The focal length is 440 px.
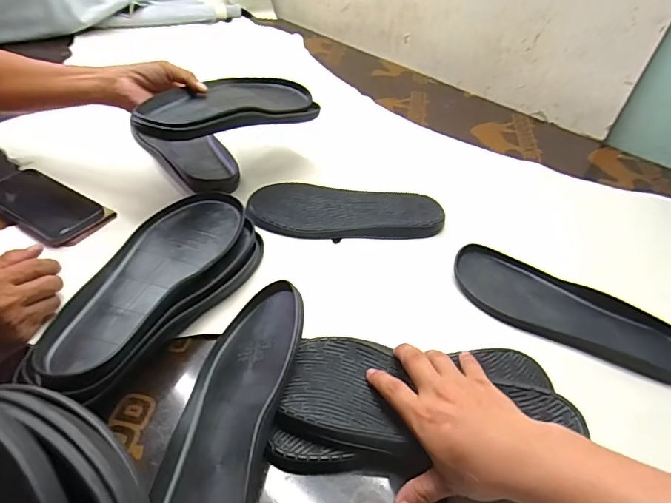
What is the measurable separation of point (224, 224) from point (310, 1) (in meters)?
0.940

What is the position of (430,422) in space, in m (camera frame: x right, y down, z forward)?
(0.078, 0.140, 0.360)

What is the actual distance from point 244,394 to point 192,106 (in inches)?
14.51

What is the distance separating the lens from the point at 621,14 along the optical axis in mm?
780

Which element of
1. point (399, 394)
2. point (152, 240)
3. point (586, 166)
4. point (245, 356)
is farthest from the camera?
point (586, 166)

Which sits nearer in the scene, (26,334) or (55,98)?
(26,334)

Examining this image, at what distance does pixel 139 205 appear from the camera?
0.658m

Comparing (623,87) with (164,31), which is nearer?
(623,87)

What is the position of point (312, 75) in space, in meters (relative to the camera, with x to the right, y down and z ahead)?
(-0.051, -0.400, 1.001)

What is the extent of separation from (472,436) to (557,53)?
2.726 feet

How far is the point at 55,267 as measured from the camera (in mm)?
480

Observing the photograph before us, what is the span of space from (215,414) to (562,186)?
673 mm

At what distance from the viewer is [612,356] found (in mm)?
511

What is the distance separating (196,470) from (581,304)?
47.5 centimetres

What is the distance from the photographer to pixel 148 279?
488 millimetres

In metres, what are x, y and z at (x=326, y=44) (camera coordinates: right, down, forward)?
(-0.023, -0.566, 1.203)

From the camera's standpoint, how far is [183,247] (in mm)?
523

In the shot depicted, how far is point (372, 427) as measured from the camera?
392 mm

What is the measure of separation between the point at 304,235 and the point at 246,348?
0.202 metres

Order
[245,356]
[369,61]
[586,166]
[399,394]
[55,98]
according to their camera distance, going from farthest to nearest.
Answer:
[369,61] > [586,166] > [55,98] > [245,356] > [399,394]

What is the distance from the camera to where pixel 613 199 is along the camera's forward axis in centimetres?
74.0

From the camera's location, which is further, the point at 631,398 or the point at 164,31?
the point at 164,31

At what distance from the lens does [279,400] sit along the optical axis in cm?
39.8
